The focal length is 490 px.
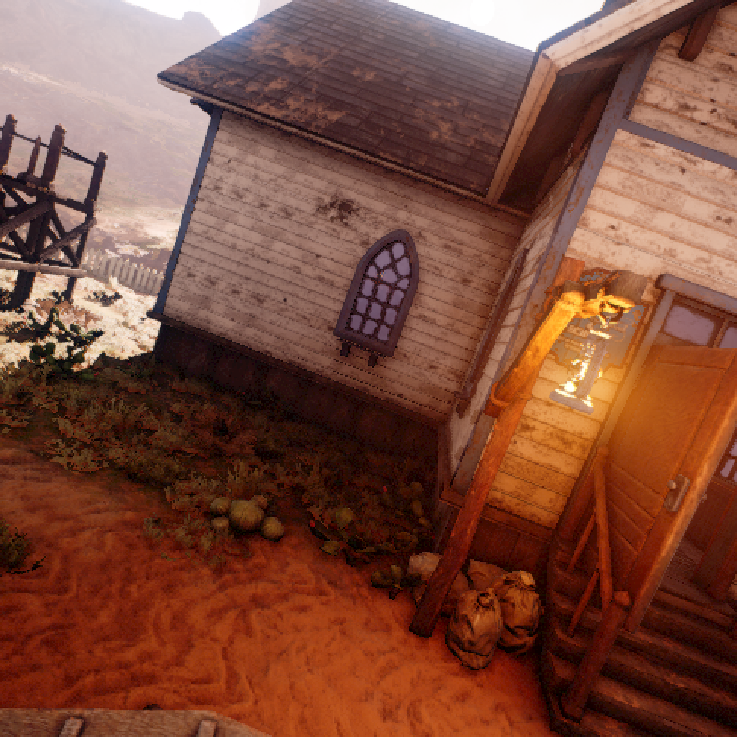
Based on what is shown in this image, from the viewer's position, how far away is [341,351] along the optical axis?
9227mm

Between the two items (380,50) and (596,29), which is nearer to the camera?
(596,29)

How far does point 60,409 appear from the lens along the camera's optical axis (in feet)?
20.2

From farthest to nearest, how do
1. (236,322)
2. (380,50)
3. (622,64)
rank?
(380,50) → (236,322) → (622,64)

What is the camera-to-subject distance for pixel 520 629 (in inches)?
165

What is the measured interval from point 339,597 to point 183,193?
42043 mm

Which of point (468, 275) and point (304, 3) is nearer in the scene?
point (468, 275)

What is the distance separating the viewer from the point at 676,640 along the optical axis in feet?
13.9

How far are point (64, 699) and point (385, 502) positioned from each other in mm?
4174

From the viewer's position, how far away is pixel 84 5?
201 ft

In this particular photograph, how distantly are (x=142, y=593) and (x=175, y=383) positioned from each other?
18.4 ft

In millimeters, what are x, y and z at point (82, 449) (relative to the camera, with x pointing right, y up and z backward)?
(-3071, -886, -5373)

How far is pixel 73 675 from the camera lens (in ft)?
8.91

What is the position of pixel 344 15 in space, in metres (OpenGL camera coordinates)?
(-0.55, 8.49, -12.27)

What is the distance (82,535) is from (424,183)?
7.54 m

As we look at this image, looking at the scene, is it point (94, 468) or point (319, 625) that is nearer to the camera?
point (319, 625)

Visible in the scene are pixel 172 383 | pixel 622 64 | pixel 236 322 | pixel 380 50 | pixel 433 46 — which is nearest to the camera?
pixel 622 64

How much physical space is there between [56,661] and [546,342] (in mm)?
3478

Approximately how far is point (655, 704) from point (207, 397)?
7.52 meters

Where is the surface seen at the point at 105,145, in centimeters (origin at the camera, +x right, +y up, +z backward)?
(-2213, 1876, -4337)

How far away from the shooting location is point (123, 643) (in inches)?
120

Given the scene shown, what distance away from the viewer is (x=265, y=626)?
3572 mm

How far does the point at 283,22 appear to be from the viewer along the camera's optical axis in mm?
11350
